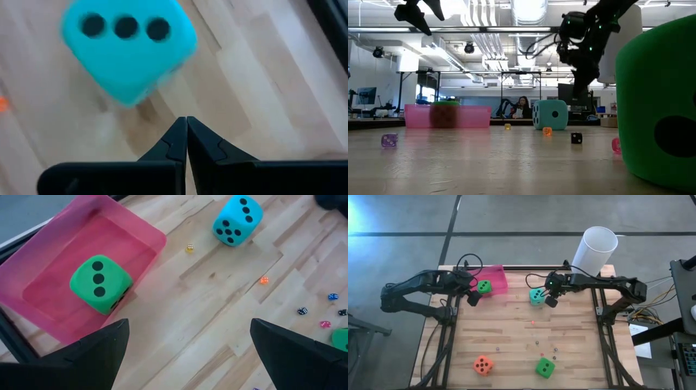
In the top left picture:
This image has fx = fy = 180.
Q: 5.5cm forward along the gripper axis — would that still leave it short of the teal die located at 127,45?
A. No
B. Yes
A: A. No
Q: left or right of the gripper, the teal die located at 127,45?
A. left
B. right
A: A. left
